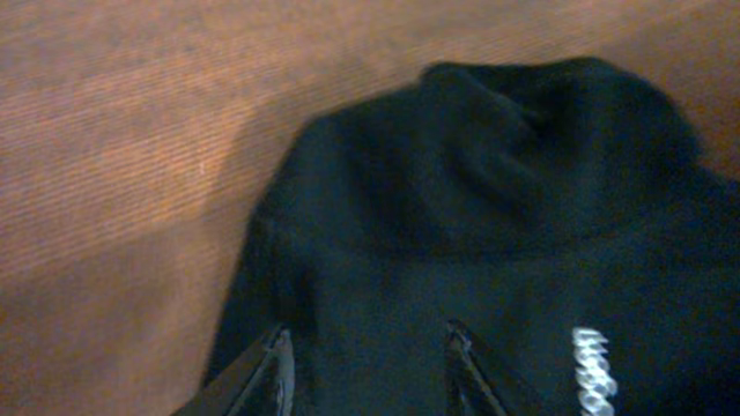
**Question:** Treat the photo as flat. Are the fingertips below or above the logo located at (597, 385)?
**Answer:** Above.

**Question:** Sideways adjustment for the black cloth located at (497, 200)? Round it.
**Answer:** 2 inches to the right.

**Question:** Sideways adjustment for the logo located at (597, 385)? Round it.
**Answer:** 3 inches to the right.

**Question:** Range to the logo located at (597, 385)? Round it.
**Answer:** About 5 inches.

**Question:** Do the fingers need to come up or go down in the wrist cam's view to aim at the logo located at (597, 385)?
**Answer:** Down.

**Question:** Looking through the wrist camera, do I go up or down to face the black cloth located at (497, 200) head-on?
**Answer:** Up.

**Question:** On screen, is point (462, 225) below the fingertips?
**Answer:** No.

